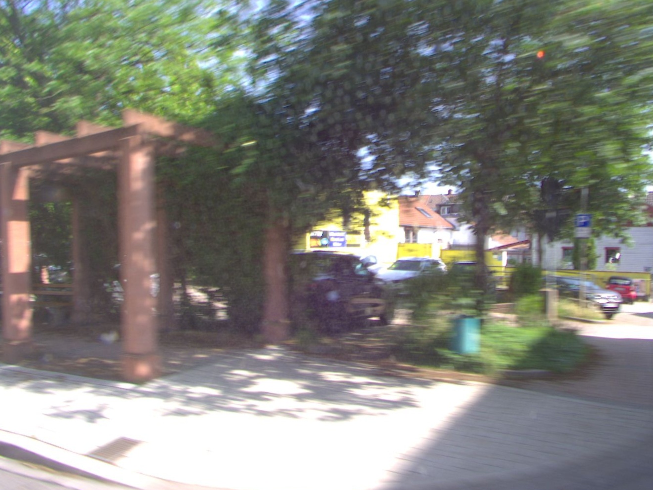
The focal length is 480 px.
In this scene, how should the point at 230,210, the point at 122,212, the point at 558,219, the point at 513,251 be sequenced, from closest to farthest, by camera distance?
1. the point at 122,212
2. the point at 230,210
3. the point at 558,219
4. the point at 513,251

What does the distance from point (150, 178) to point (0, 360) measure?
341cm

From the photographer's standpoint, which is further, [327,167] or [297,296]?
[297,296]

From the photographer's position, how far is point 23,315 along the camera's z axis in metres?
11.9

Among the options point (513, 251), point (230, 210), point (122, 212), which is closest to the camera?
point (122, 212)

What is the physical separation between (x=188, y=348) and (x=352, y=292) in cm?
270

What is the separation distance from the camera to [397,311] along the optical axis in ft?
24.8

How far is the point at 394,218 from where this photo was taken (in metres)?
40.8

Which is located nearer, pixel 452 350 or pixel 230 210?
pixel 452 350

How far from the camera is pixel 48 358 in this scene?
7.14 m

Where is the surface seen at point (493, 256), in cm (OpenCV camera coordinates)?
(1233, 78, 3516)

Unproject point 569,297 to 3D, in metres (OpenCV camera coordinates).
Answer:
(9.20, 1.88, 17.78)

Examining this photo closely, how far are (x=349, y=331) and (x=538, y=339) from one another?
14.8ft

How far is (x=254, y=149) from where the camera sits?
7.21 m

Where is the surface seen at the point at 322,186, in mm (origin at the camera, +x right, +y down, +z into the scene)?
(-56, -946, 8237)

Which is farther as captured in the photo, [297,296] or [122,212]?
[297,296]

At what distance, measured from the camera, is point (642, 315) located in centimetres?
2182

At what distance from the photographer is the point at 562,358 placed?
827 centimetres

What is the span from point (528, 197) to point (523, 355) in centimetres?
406

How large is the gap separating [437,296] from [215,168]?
12.7 feet

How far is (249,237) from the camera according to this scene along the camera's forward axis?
8.09 meters

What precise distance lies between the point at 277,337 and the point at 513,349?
3715 mm

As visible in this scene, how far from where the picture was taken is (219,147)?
7028 mm
